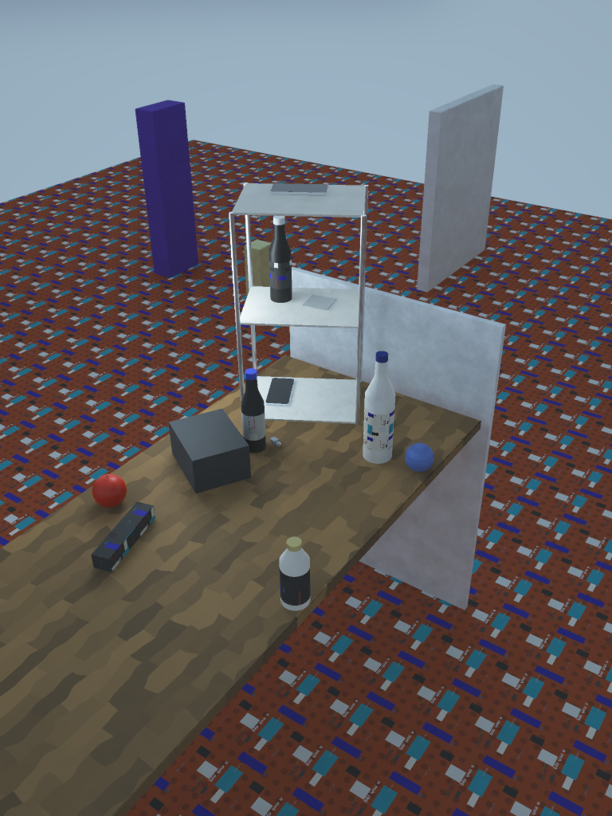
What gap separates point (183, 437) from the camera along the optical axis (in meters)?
2.03

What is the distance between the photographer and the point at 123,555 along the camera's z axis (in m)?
1.81

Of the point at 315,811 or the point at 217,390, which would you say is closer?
the point at 315,811

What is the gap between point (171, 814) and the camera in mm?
2122

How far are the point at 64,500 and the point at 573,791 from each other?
2066mm

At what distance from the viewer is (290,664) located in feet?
8.29

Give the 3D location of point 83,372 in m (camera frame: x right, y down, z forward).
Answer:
(-1.106, -0.176, 4.056)

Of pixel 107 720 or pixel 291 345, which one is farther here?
pixel 291 345

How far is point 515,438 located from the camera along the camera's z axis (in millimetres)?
3539

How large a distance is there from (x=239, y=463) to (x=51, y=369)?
237.1 cm

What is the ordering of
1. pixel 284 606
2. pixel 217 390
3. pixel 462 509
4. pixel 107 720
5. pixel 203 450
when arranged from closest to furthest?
pixel 107 720 < pixel 284 606 < pixel 203 450 < pixel 462 509 < pixel 217 390

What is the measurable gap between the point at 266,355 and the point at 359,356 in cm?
208.7

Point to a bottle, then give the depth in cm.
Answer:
[295, 576], 162.6 cm

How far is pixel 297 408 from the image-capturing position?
2.32 metres

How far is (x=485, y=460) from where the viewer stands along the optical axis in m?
2.38

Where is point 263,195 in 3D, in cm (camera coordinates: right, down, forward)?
(-10.8, -53.7, 206.6)

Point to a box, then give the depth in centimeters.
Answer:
(123, 537), 181.4 centimeters

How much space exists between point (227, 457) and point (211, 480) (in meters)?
0.07

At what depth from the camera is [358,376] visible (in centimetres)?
216.8
